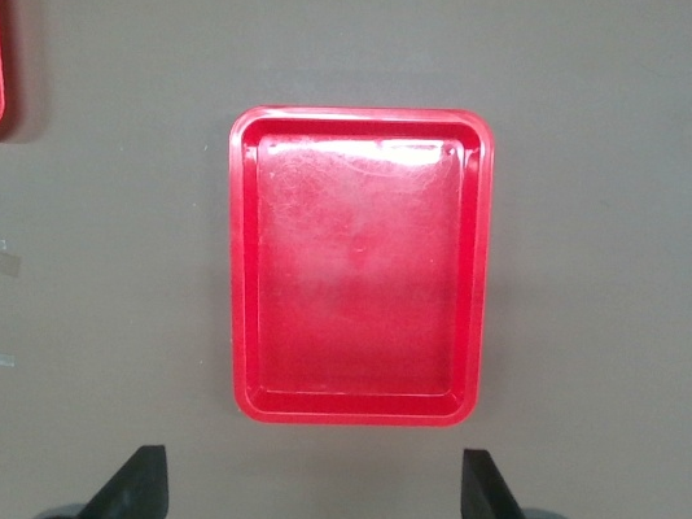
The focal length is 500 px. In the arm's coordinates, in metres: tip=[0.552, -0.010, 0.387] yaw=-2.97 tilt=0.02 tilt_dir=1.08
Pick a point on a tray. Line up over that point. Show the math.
Tray: pixel (359, 269)
Where the gripper would land: (345, 283)
Gap right in the picture: about 0.016 m
Gap up in the picture: about 0.016 m
Picture right, in the arm's axes = (cos(yaw), sin(yaw)) = (cos(-2.97), sin(-2.97)) = (-0.985, -0.171)
Picture up, in the arm's axes = (-sin(yaw), cos(yaw)) = (0.171, -0.985)
Move = gap right * picture right + gap up * picture up = 0.016 * (-0.985, -0.171) + 0.016 * (0.171, -0.985) = (-0.013, -0.018) m
New position = tip + move = (0.552, -0.010) + (-0.013, -0.018) = (0.539, -0.028) m
Length of the move = sqrt((-0.013)^2 + (-0.018)^2) = 0.022 m
Lined up already (within 0.02 m)? 0.022 >= 0.02, so no
